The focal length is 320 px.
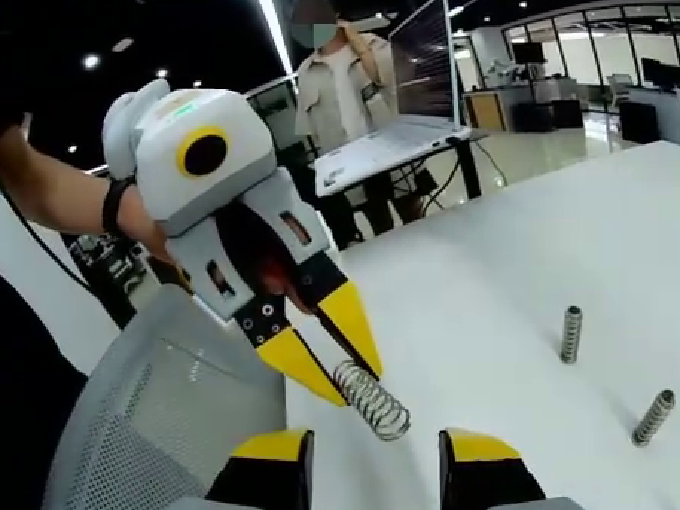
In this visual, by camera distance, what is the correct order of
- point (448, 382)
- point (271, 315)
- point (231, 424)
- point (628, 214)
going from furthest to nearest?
point (628, 214) → point (231, 424) → point (448, 382) → point (271, 315)

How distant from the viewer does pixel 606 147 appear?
2.60 metres

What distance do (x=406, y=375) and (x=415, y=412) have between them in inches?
1.79

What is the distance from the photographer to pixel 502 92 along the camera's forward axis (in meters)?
3.84

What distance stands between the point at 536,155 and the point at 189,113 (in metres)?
3.75

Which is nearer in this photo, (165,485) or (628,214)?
(165,485)

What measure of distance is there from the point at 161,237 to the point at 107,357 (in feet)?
0.42

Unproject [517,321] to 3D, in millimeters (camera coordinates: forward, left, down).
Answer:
(280, -180, 65)

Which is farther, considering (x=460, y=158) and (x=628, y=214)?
(x=460, y=158)

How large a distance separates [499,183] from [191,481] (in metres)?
2.94

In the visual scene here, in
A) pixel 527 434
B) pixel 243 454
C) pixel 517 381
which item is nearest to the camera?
pixel 243 454

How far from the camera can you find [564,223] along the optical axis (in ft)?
1.29

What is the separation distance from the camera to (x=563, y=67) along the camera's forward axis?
145.34 inches

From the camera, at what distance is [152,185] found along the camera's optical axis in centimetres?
13.0

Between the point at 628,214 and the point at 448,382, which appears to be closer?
the point at 448,382

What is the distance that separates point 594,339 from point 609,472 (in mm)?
134

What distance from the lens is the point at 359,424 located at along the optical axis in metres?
0.25

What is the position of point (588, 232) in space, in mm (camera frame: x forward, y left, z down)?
(351, -353, -46)

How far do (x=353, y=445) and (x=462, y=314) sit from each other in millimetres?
183

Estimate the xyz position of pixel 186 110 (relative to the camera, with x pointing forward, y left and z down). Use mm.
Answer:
(122, 71, -68)

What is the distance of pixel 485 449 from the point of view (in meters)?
0.07

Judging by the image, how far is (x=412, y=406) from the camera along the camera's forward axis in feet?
0.81

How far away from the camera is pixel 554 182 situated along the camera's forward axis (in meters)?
0.53
